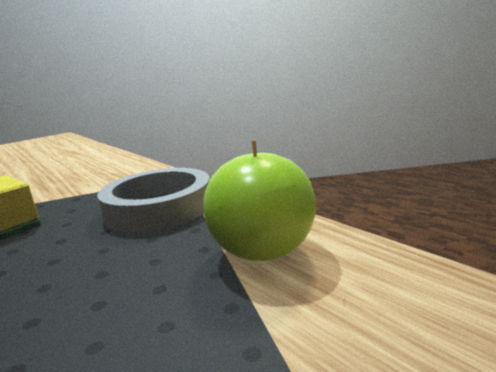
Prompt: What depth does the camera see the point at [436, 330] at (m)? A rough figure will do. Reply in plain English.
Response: The camera's distance to the point at [436, 330] comes out to 0.17 metres.

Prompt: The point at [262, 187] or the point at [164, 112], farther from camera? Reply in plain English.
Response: Of the pair the point at [262, 187] and the point at [164, 112], the one farther out is the point at [164, 112].

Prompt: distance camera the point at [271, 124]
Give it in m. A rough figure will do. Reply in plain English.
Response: In camera coordinates, the point at [271, 124] has a depth of 2.73 metres.

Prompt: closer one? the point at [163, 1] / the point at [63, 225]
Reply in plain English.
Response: The point at [163, 1] and the point at [63, 225] differ in depth, and the closer of them is the point at [63, 225].

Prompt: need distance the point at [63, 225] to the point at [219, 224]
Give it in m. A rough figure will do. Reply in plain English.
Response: Measured in 3D, the distance from the point at [63, 225] to the point at [219, 224] is 0.18 metres.

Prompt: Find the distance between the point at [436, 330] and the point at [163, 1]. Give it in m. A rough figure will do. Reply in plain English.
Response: Between the point at [436, 330] and the point at [163, 1], the distance is 2.68 metres.

